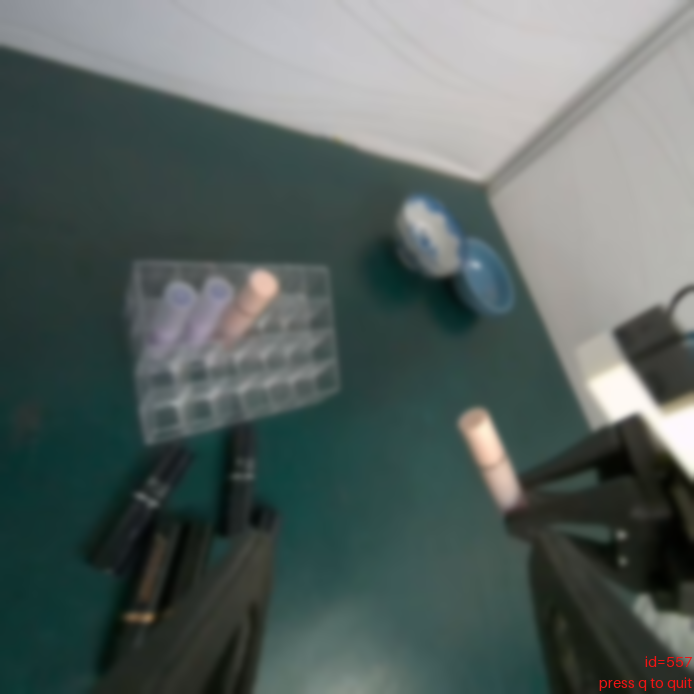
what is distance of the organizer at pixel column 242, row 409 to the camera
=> 13 inches
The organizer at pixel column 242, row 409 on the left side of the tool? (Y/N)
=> Y
